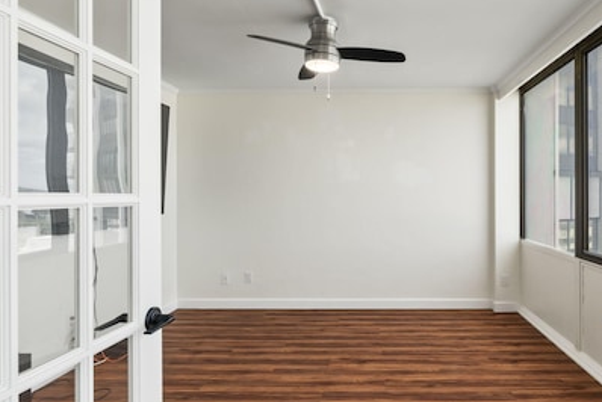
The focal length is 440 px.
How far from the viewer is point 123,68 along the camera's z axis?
118 cm

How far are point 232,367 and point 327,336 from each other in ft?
3.14

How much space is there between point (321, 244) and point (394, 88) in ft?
6.24

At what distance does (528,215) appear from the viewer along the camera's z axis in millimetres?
4295

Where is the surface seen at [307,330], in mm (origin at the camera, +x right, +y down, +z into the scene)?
(89, 1213, 4235)

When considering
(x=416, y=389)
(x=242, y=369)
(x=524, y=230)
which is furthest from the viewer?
(x=524, y=230)

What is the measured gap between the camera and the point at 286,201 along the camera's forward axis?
5036 mm

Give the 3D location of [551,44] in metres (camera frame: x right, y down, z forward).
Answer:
(1.87, -1.17, 3.02)

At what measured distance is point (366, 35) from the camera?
3.17 metres

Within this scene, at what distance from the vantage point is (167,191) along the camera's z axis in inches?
197

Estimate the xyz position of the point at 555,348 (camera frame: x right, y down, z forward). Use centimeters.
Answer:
(207, 120, 334)

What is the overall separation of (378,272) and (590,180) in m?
2.48

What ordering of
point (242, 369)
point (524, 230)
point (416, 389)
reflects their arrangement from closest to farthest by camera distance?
point (416, 389) < point (242, 369) < point (524, 230)

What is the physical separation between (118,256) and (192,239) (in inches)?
162

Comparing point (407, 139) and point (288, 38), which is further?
point (407, 139)

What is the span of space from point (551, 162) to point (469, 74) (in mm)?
1156

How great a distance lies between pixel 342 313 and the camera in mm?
4750

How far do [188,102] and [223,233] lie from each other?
1522 millimetres

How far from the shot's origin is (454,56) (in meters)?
3.58

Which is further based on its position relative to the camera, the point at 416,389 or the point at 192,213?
the point at 192,213

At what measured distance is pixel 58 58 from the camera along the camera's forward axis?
3.17 ft

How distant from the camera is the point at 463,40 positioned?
3.18 meters

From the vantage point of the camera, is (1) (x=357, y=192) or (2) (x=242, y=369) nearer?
(2) (x=242, y=369)
